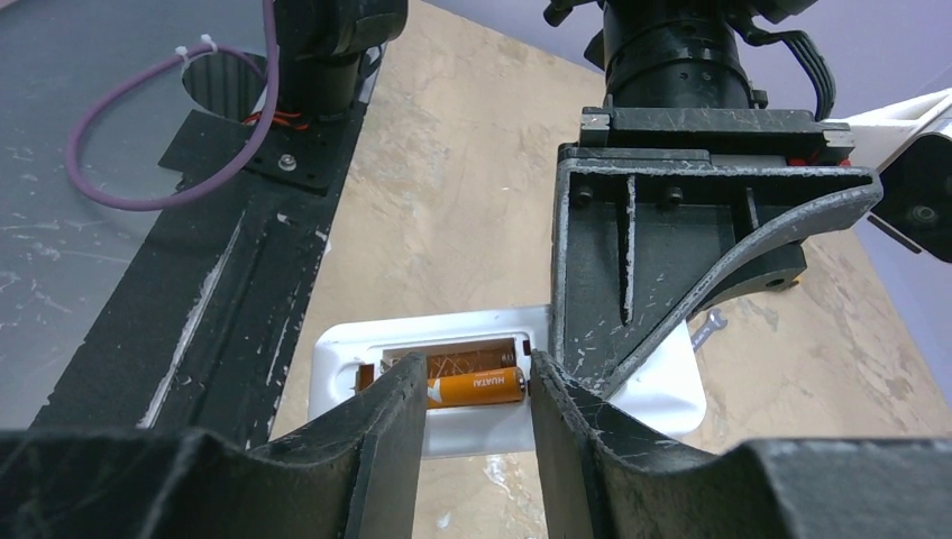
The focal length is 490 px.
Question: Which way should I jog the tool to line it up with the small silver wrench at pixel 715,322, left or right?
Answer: Right.

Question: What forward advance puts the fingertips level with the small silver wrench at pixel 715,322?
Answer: Approx. 21.1 cm.

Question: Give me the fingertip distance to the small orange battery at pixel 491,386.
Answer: Approx. 1.2 cm.

